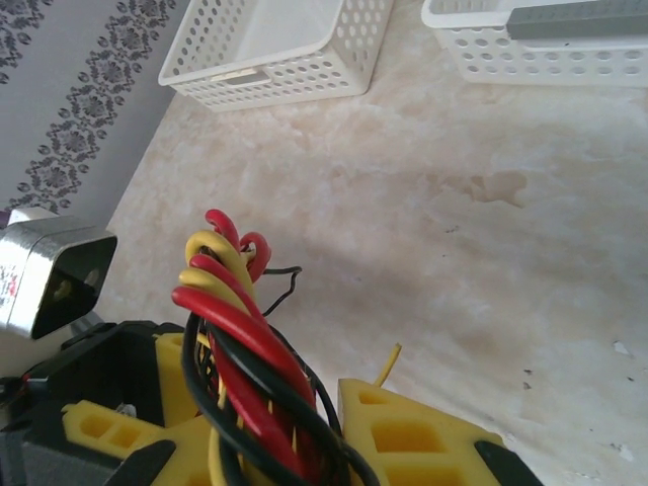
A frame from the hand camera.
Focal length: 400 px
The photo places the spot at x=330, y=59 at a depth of 345 mm.
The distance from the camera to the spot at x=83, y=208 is 617 mm.
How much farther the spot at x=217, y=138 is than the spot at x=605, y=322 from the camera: 276 mm.
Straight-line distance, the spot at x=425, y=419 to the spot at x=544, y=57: 278 mm.
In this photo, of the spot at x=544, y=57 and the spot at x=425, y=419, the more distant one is the spot at x=544, y=57.
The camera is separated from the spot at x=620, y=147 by 256 mm.
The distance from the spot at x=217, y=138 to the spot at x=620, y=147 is 420 mm.
